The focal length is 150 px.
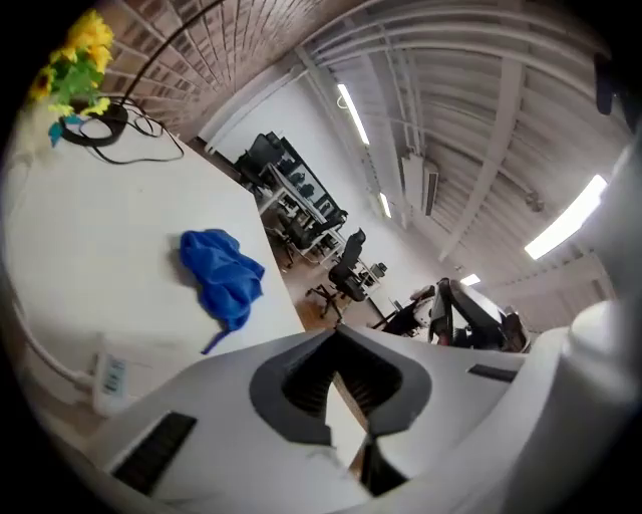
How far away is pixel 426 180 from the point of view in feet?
7.888

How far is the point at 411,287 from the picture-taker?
168.91 inches

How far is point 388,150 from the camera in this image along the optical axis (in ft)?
9.084

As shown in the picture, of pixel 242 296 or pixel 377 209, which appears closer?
pixel 242 296

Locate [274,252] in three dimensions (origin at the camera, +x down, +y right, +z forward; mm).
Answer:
(16, -834, 2039)

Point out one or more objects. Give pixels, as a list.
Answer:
- white plastic power strip [113,376]

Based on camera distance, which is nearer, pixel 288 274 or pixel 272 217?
pixel 288 274

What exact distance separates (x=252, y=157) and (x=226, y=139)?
3.186 ft

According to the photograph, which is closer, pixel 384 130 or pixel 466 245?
pixel 384 130

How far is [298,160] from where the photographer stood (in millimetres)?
3400

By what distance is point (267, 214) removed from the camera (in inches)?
111.09

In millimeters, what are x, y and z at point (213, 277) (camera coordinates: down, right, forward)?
(29, -135, 141)

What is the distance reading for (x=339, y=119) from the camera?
2.754m

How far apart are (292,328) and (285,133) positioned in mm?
3819

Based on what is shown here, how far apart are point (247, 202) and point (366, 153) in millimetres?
4250

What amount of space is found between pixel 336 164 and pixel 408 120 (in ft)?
8.396

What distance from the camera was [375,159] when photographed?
3.483 m

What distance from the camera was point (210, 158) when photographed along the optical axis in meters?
2.078
